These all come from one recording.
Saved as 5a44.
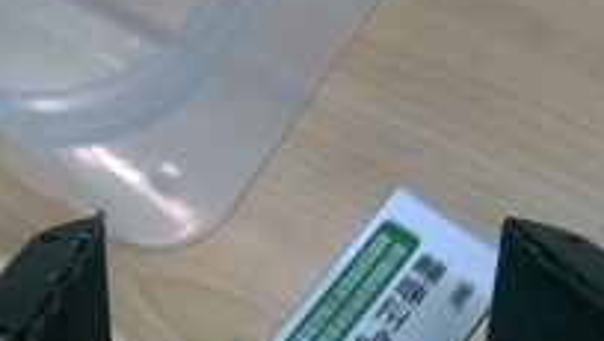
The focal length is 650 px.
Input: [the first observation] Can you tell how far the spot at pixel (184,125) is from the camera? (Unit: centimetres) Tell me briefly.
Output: Roughly 24.1 cm.
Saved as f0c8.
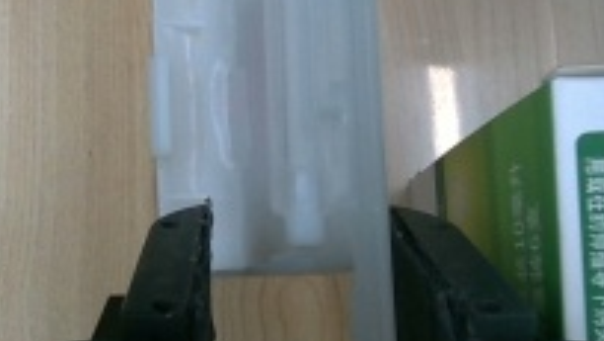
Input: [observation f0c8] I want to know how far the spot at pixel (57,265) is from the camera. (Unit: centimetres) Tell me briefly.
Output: Approximately 17.2 cm.
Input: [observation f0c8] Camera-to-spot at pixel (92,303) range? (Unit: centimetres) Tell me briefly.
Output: Somewhere near 17.1 cm.
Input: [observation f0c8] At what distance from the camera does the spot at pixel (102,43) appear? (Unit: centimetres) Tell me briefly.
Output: Looks like 18.2 cm.
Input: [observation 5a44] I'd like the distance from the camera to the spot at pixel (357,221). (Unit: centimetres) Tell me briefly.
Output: Somewhere near 22.5 cm.
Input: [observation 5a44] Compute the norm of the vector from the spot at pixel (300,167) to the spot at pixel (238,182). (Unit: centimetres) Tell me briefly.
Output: Roughly 2.3 cm.
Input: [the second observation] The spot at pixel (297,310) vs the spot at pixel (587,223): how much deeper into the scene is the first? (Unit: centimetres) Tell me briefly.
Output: Roughly 9.0 cm farther from the camera.
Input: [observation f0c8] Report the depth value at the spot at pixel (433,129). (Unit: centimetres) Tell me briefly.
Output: Looks like 17.8 cm.
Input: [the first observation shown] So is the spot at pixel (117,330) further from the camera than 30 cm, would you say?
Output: No.
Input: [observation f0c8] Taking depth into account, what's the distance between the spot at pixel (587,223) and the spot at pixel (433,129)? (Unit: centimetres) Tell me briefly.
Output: About 9.9 cm, straight-line.
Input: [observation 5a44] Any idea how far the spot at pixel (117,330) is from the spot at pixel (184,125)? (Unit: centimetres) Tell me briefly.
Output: ~7.9 cm
